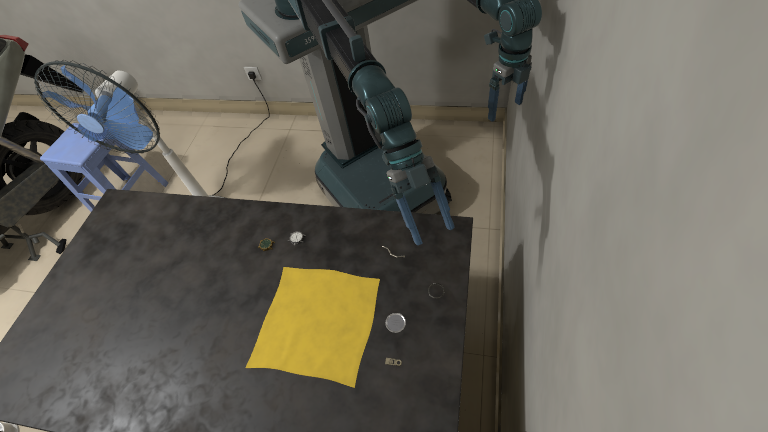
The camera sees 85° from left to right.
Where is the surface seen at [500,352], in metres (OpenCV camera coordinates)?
(0.430, 0.504, 1.545)

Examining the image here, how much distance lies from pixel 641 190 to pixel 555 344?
397mm

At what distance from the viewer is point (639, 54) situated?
1.466 ft

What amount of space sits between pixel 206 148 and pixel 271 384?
1.96m

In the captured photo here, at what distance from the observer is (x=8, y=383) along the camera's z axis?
1.00 metres

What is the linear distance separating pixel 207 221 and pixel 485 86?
160.1 cm

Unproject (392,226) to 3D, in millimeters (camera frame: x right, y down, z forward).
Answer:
(23, 29, 1137)

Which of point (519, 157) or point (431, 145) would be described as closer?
point (519, 157)

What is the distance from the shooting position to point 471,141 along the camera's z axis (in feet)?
7.59

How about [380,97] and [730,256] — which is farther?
[380,97]

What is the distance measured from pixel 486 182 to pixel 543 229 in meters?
1.24

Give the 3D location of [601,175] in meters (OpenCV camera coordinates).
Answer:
(0.282, -0.053, 0.543)

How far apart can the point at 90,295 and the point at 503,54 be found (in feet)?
3.95

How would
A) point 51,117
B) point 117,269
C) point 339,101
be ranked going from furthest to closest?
point 51,117 → point 339,101 → point 117,269

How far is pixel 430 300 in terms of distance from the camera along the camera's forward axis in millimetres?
1001

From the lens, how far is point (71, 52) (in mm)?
2531

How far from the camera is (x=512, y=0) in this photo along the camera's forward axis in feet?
2.82

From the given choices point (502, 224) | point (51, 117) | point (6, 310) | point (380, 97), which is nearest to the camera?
point (380, 97)

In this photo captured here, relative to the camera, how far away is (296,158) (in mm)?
2393

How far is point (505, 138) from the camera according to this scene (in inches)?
85.06

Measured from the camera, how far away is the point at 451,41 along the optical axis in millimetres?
2033

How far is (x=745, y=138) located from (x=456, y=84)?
2080 millimetres

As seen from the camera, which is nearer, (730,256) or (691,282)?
(730,256)
